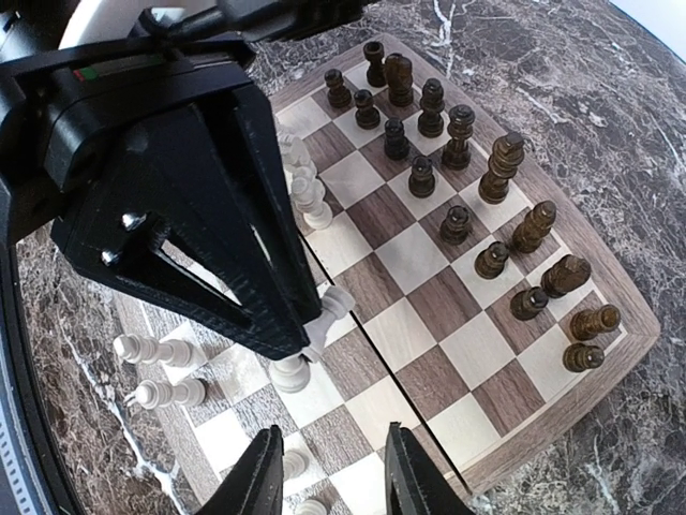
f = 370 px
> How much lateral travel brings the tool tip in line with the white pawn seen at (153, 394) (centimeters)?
9 centimeters left
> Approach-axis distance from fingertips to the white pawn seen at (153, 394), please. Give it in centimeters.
5 centimeters
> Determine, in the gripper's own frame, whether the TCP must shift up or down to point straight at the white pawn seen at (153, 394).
down
